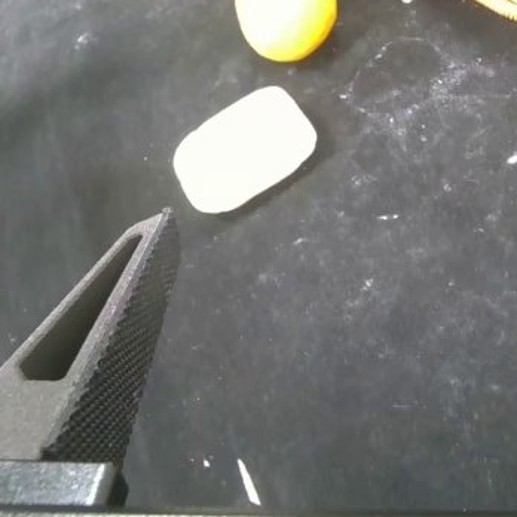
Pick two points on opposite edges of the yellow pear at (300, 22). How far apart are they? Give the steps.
True span ≈ 6.5 cm
Opposite edges: (239, 22), (335, 22)
Span in the image = 335 - 239 = 96 px
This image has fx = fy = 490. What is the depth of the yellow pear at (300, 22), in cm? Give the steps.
Depth = focal length · true span / span in the image = 490 · 6.5 / 96 = 33.2 cm
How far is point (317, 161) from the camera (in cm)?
29.7
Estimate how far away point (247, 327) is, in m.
0.258
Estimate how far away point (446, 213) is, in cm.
25.4
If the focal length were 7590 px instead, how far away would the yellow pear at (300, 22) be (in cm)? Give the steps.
Depth = focal length · true span / span in the image = 7590 · 6.5 / 96 = 513.9 cm
